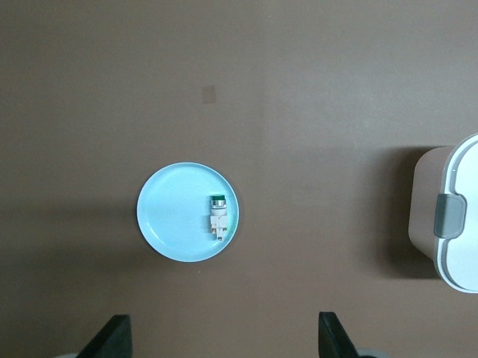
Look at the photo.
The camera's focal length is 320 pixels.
Based on the wrist camera, what up or down move of the end effector aligns it with the light blue plate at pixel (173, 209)?
Up: 0.8 cm.
Where's the light blue plate relative to the claw, left or right?
Left.
